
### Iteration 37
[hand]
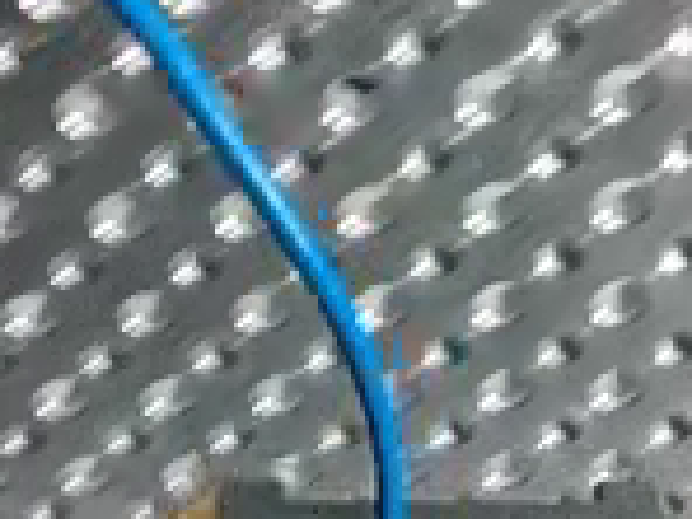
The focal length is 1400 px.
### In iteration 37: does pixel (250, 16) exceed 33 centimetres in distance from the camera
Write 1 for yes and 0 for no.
0

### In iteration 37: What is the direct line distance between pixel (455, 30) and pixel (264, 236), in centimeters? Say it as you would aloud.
Five centimetres


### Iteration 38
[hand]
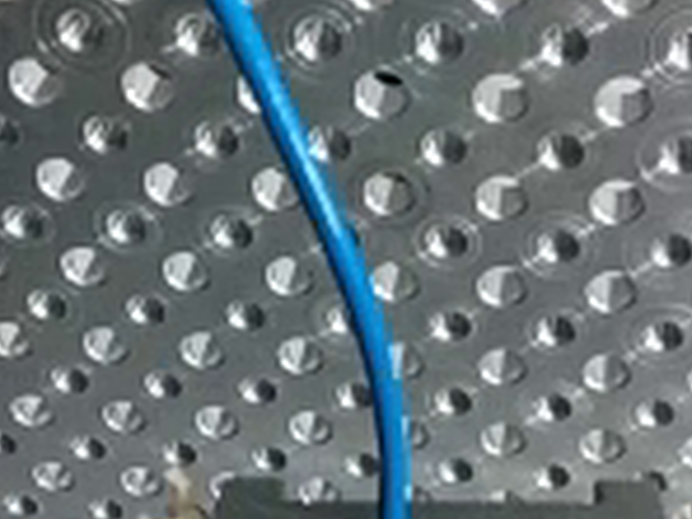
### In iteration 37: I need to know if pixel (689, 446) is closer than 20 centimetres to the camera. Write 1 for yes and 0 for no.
0

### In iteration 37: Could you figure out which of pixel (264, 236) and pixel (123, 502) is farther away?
Pixel (123, 502)


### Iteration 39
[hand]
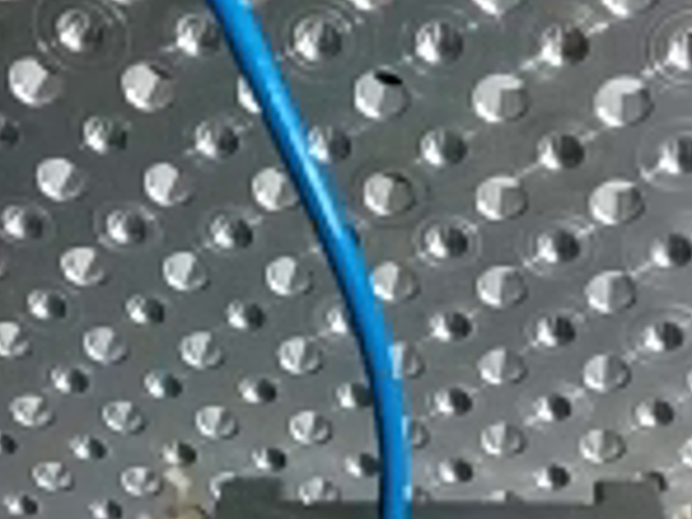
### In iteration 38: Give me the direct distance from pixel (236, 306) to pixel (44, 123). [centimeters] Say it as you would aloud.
Five centimetres

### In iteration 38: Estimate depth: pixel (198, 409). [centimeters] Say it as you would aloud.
Twenty-nine centimetres

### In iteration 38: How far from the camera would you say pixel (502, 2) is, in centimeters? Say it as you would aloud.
Twenty-two centimetres

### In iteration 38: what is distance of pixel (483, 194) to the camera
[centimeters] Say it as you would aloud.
Twenty-five centimetres

